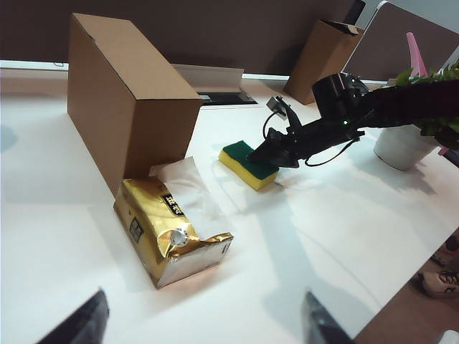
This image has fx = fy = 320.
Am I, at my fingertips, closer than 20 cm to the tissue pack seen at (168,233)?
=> no
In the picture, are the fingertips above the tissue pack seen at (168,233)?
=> no
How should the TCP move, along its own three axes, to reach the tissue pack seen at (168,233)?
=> left by 7.1 cm, down by 16.6 cm and forward by 23.2 cm
